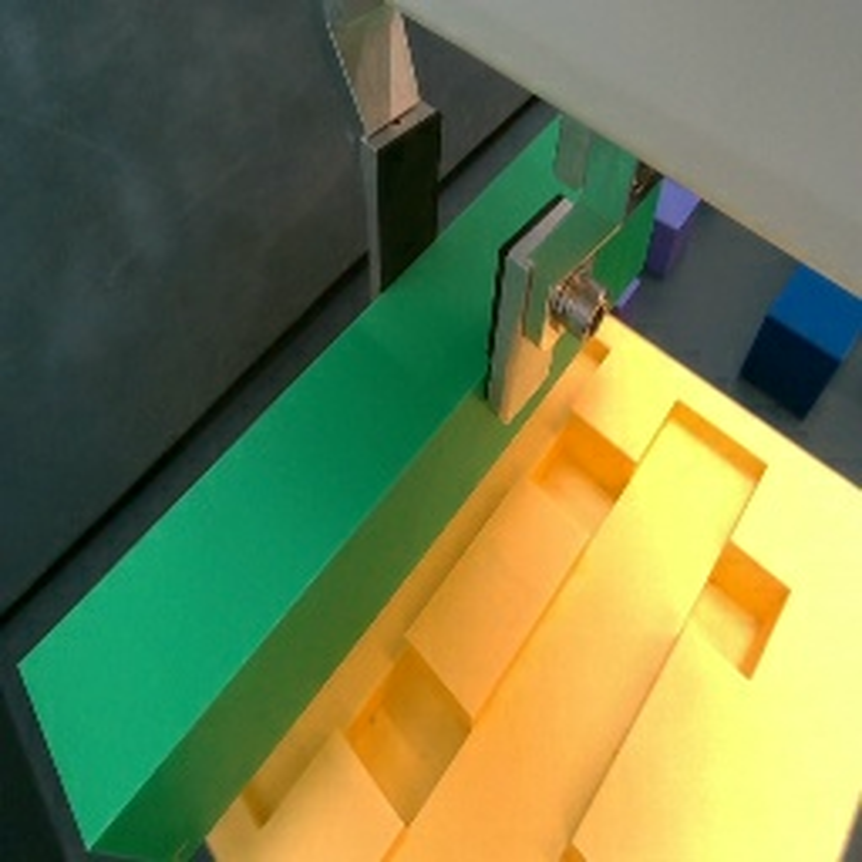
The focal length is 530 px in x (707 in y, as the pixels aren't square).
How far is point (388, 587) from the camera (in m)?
0.141
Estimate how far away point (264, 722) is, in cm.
11.9
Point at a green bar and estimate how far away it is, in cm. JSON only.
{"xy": [166, 688], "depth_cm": 10.0}
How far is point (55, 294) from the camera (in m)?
0.271
